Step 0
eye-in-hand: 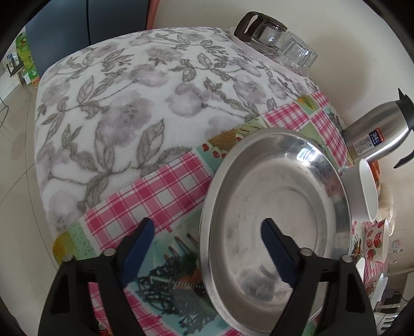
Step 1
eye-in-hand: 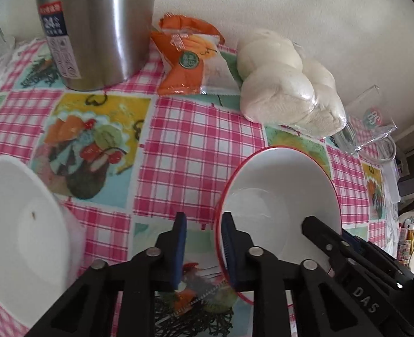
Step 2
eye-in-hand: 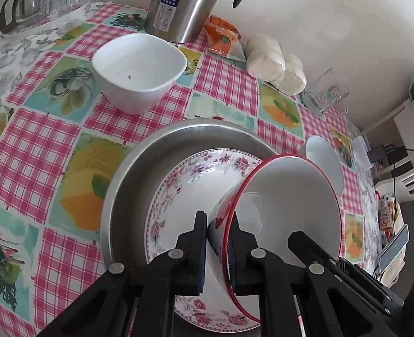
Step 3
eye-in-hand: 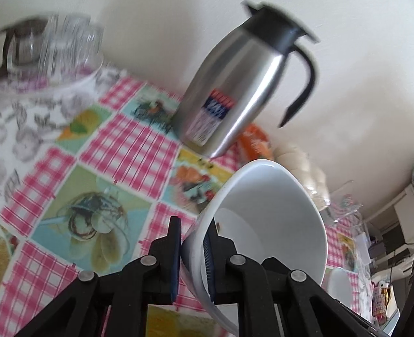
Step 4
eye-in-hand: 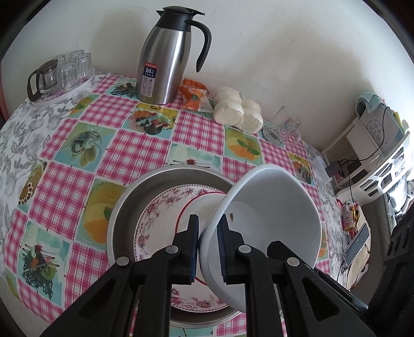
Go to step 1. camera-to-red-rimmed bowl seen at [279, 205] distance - 163 mm.
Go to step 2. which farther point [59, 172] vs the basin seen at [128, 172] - Point [59, 172].
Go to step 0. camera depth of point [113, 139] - 138 mm.
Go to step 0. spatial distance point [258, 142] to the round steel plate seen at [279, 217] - 86 mm.
